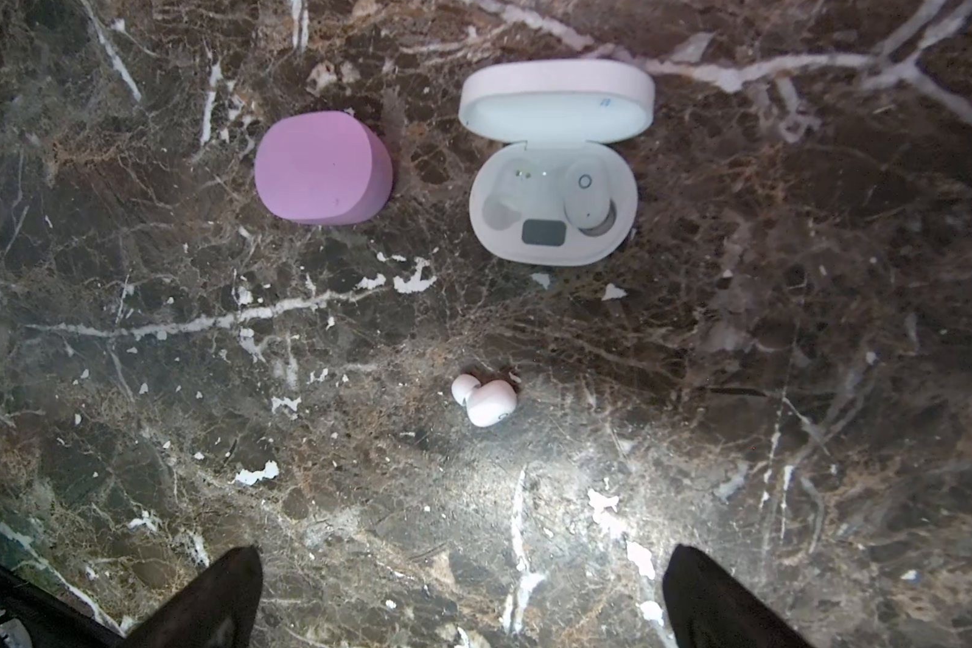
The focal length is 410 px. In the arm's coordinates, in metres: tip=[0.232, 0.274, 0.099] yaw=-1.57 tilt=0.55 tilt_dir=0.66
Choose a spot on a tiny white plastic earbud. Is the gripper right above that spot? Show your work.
Tiny white plastic earbud: at (484, 400)
Going straight down, the gripper lands at: (526, 454)
Gap right in the picture ≈ -0.014 m
Gap up in the picture ≈ 0.023 m
Picture right, in the arm's axes = (cos(yaw), sin(yaw)) = (cos(-1.57), sin(-1.57)) = (0.001, -1.000)
Picture up, in the arm's axes = (-sin(yaw), cos(yaw)) = (1.000, 0.001)
Move = gap right · picture right + gap up · picture up = -0.014 · (0.001, -1.000) + 0.023 · (1.000, 0.001) = (0.023, 0.014) m
New position = tip + move = (0.232, 0.274) + (0.023, 0.014) = (0.255, 0.288) m
Distance to move = √(0.023² + 0.014²) = 0.027 m
Lined up (within 0.02 m)? 0.027 ≥ 0.02, so no
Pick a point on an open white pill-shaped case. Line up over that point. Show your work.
Open white pill-shaped case: at (553, 254)
Going straight down, the gripper lands at: (526, 454)
Gap right in the picture ≈ 0.013 m
Gap up in the picture ≈ 0.076 m
Picture right, in the arm's axes = (cos(yaw), sin(yaw)) = (cos(-1.57), sin(-1.57)) = (0.001, -1.000)
Picture up, in the arm's axes = (-sin(yaw), cos(yaw)) = (1.000, 0.001)
Move = gap right · picture right + gap up · picture up = 0.013 · (0.001, -1.000) + 0.076 · (1.000, 0.001) = (0.076, -0.013) m
New position = tip + move = (0.232, 0.274) + (0.076, -0.013) = (0.308, 0.261) m
Distance to move = √(0.076² + (-0.013)²) = 0.077 m
Already lined up (within 0.02 m)? 0.077 ≥ 0.02, so no
